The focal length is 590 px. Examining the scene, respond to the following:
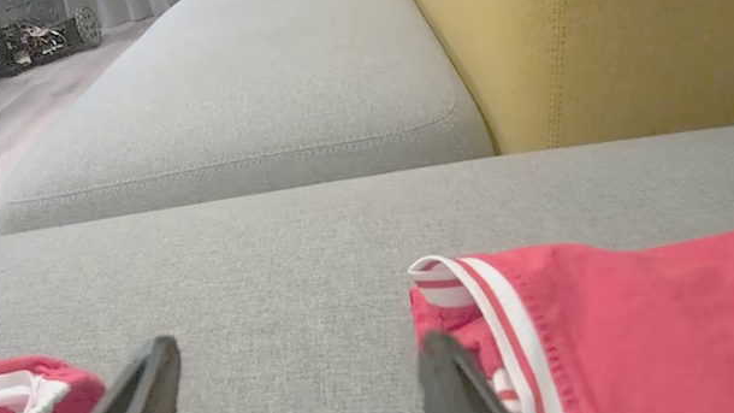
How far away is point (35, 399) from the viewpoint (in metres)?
0.186

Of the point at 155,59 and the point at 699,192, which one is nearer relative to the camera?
the point at 699,192

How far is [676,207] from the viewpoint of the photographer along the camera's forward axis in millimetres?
330

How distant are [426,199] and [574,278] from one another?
16.7cm

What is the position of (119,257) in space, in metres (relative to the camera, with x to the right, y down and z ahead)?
(-0.159, 0.031, 0.366)

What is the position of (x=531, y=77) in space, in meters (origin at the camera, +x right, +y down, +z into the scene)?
(0.142, -0.110, 0.568)

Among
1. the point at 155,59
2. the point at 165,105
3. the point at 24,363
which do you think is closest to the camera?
the point at 24,363

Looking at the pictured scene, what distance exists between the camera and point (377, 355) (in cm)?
24.7

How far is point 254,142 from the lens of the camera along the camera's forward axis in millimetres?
610

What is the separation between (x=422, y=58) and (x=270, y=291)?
510 millimetres

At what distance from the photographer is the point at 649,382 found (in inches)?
7.28

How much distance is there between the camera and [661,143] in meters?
0.423

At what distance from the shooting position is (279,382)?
240mm

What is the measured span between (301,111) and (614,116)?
291mm

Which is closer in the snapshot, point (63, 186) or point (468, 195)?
point (468, 195)

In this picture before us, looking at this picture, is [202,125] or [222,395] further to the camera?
[202,125]

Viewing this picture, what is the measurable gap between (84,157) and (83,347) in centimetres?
41.4

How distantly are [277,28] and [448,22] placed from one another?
9.60 inches

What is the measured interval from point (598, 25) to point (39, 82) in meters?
2.804

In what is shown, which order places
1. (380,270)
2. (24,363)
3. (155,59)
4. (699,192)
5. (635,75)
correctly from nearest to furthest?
(24,363), (380,270), (699,192), (635,75), (155,59)

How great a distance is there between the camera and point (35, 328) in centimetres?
30.3

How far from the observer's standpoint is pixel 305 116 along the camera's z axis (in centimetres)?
62.9

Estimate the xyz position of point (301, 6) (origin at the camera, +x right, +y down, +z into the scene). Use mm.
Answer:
(-111, -322, 1024)
